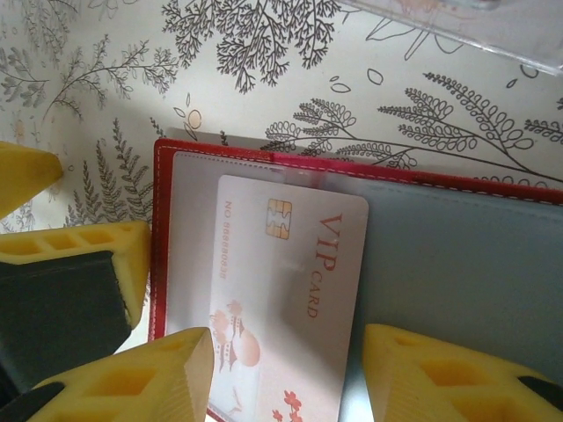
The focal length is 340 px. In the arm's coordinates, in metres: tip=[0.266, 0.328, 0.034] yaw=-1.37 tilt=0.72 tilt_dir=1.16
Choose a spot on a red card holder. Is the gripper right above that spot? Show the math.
Red card holder: pixel (163, 229)
Spot straight below the gripper: (316, 324)
Gap right in the picture ≈ -0.071 m
Gap up in the picture ≈ 0.027 m
Picture right, in the arm's axes = (cos(yaw), sin(yaw)) = (cos(-1.37), sin(-1.37)) = (0.199, -0.980)
Picture up, in the arm's axes = (-sin(yaw), cos(yaw)) = (0.980, 0.199)
Move = gap right · picture right + gap up · picture up = -0.071 · (0.199, -0.980) + 0.027 · (0.980, 0.199) = (0.012, 0.075) m
New position = tip + move = (0.266, 0.328) + (0.012, 0.075) = (0.278, 0.403) m
Distance to move = √(0.012² + 0.075²) = 0.076 m
Lined up (within 0.02 m)? 0.076 ≥ 0.02, so no
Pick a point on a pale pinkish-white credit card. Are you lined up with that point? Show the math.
Pale pinkish-white credit card: pixel (290, 281)
Spot straight below the gripper: (316, 324)
Gap right in the picture ≈ -0.009 m
Gap up in the picture ≈ 0.013 m
Picture right, in the arm's axes = (cos(yaw), sin(yaw)) = (cos(-1.37), sin(-1.37)) = (0.199, -0.980)
Picture up, in the arm's axes = (-sin(yaw), cos(yaw)) = (0.980, 0.199)
Move = gap right · picture right + gap up · picture up = -0.009 · (0.199, -0.980) + 0.013 · (0.980, 0.199) = (0.011, 0.011) m
New position = tip + move = (0.266, 0.328) + (0.011, 0.011) = (0.277, 0.339) m
Distance to move = √(0.011² + 0.011²) = 0.016 m
Lined up (within 0.02 m)? 0.016 < 0.02, so yes
